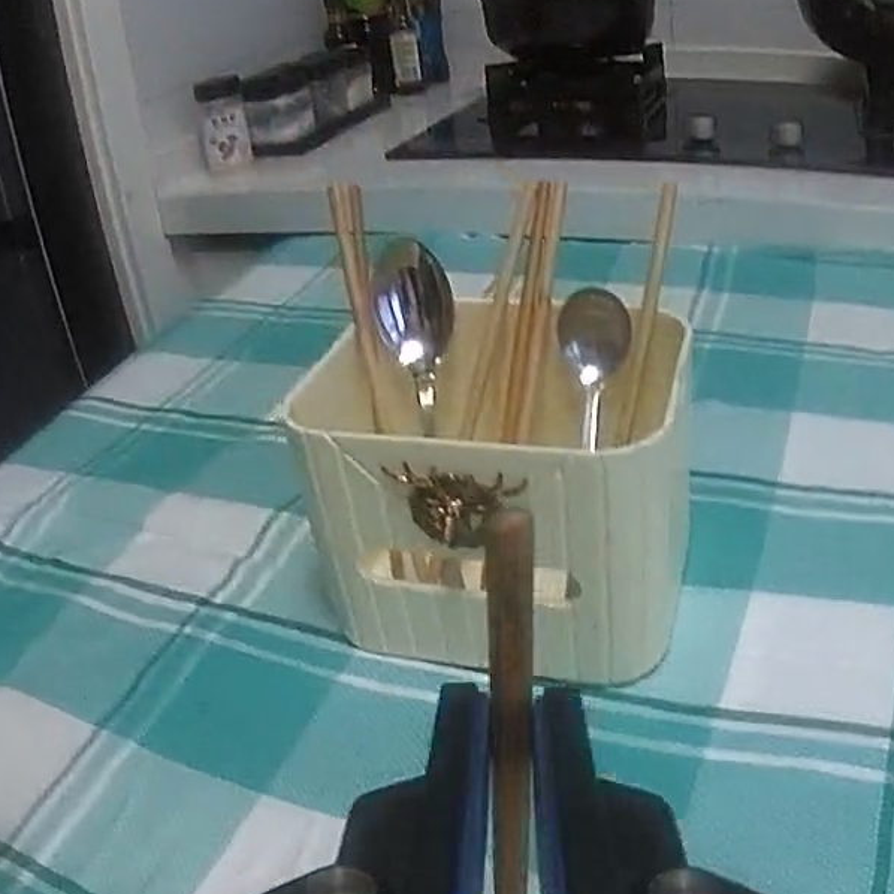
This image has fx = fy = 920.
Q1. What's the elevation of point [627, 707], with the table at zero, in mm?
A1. 0

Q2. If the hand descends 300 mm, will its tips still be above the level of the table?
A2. no

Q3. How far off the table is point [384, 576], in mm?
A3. 48

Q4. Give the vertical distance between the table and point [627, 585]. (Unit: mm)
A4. 57

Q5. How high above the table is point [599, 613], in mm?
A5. 44

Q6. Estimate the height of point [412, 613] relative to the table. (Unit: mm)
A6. 29

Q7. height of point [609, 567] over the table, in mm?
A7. 69

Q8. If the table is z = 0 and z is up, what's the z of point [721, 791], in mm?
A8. 0

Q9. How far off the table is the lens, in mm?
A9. 307

